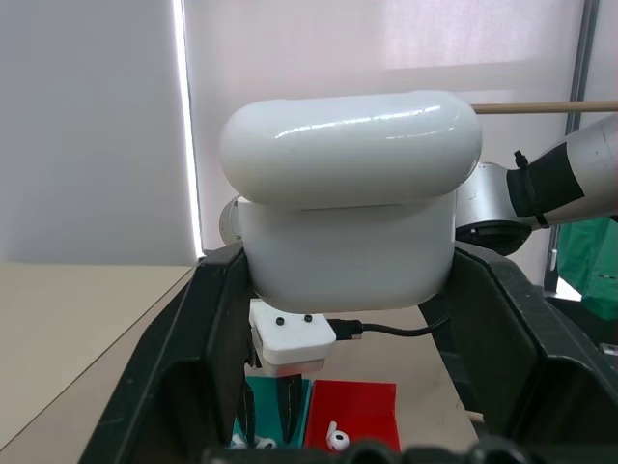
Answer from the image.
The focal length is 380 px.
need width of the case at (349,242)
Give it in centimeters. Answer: 4.9 centimeters.
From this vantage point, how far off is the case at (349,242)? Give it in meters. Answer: 0.086 meters.
